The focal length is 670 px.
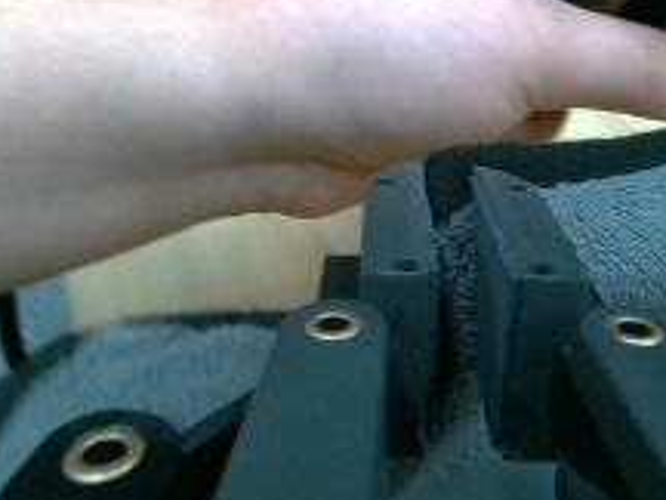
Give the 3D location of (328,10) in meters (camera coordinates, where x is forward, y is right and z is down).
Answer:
(0.143, -0.001, -0.052)

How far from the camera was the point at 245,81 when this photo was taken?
0.476 feet

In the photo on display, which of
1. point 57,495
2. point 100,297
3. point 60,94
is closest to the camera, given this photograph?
point 57,495

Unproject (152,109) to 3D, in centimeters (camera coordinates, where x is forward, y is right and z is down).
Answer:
(14.4, -3.8, -3.0)

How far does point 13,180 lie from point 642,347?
0.129 m

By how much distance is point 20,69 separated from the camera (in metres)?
0.137

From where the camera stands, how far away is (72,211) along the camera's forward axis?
0.508ft

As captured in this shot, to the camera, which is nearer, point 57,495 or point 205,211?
point 57,495

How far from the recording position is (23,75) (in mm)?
137

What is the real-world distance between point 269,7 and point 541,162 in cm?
6.7

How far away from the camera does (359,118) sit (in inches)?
5.96

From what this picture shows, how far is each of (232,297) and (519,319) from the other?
0.589 feet

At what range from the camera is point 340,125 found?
0.153 metres

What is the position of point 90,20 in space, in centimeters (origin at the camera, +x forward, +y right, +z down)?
(14.0, -5.0, -4.8)

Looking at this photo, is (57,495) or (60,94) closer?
(57,495)

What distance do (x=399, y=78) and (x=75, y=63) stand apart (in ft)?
0.221

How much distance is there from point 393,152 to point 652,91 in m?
0.068

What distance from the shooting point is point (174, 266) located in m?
0.253

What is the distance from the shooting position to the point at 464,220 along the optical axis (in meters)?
0.101

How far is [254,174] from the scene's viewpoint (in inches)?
6.52

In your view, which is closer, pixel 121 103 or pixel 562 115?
pixel 121 103

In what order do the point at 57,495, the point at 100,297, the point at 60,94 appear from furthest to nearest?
1. the point at 100,297
2. the point at 60,94
3. the point at 57,495

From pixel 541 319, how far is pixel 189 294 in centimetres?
18.6
